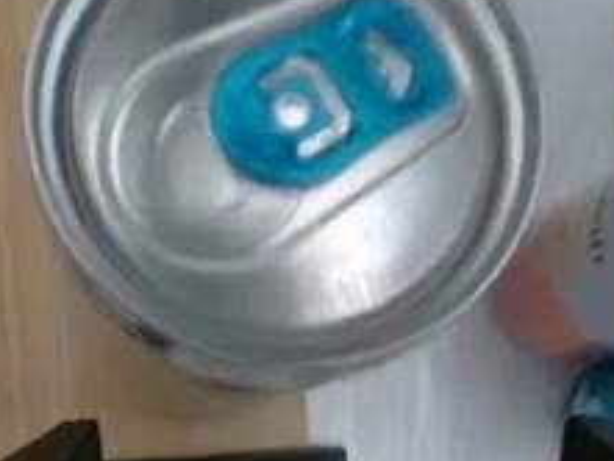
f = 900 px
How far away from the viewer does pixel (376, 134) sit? 9.1 cm.
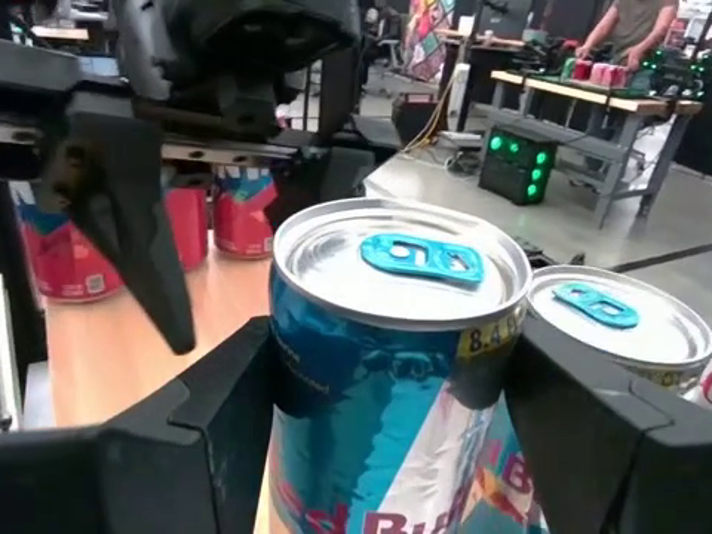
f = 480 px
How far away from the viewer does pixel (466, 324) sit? 8.2 cm.
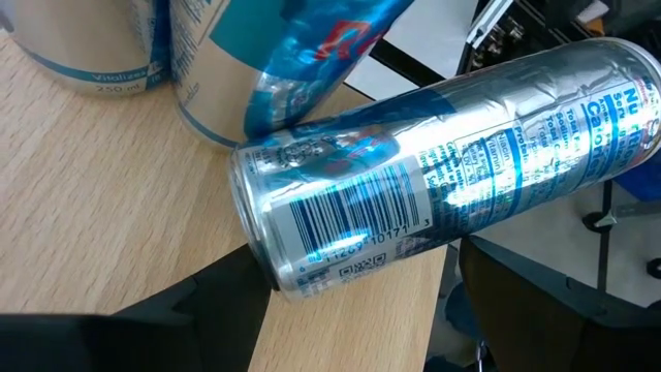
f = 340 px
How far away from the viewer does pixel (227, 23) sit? 6.3 cm.
